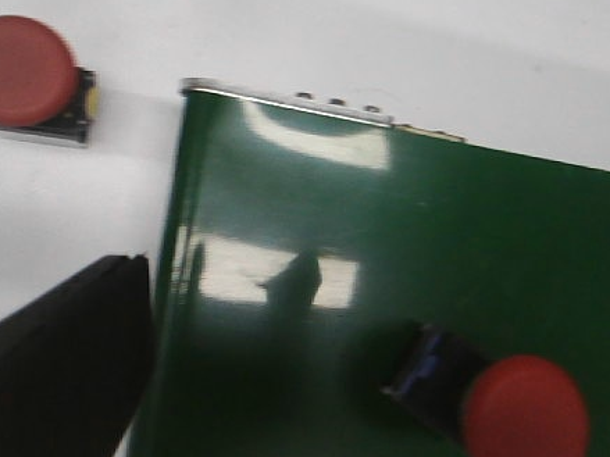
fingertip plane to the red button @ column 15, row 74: 13.0 cm.
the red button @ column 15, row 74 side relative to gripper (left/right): Left.
